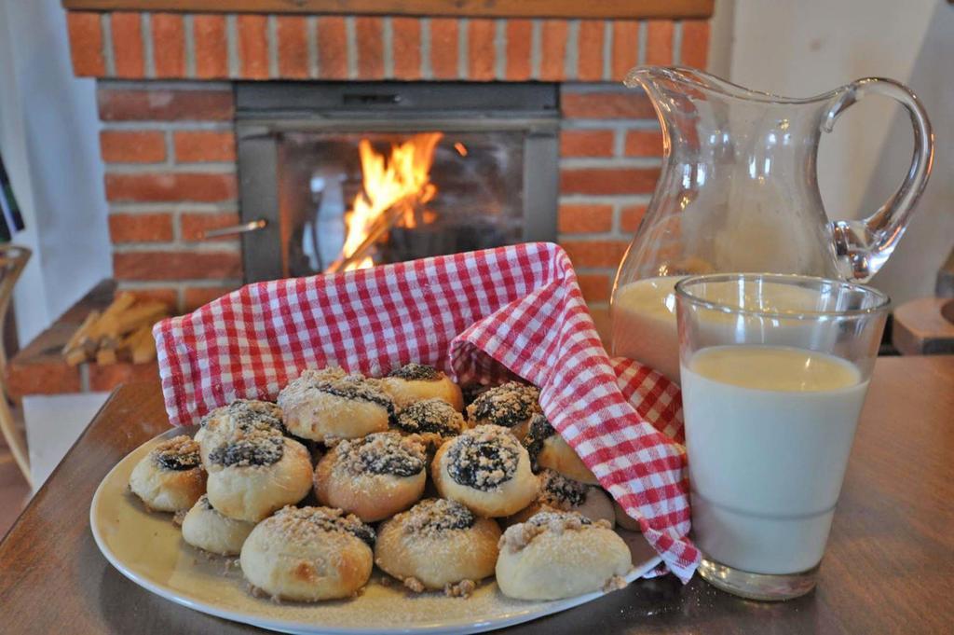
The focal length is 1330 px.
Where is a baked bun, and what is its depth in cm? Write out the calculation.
Location: (560, 558)
Edges: (497, 561), (629, 553)
Apparent span = √((629 - 497)² + (561 - 553)²) = 132 px
Physical span ≈ 5.7 cm
Distance = focal length × physical span / apparent span = 1330 × 5.7 / 132 = 57.4 cm
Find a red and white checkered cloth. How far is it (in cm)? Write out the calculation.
Location: (458, 342)
Edges: (160, 323), (679, 414)
Apparent span = √((679 - 160)² + (414 - 323)²) = 527 px
Physical span ≈ 29.1 cm
Distance = focal length × physical span / apparent span = 1330 × 29.1 / 527 = 73.4 cm
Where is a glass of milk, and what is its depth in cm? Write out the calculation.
Location: (770, 420)
Edges: (753, 597), (784, 276)
Apparent span = √((784 - 753)² + (597 - 276)²) = 322 px
Physical span ≈ 14.6 cm
Distance = focal length × physical span / apparent span = 1330 × 14.6 / 322 = 60.3 cm
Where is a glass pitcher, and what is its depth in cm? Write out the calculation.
Location: (745, 199)
Edges: (613, 287), (911, 92)
Apparent span = √((911 - 613)² + (287 - 92)²) = 356 px
Physical span ≈ 19.4 cm
Distance = focal length × physical span / apparent span = 1330 × 19.4 / 356 = 72.5 cm
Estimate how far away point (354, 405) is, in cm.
64.6
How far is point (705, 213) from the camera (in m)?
0.734
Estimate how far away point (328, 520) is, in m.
0.601
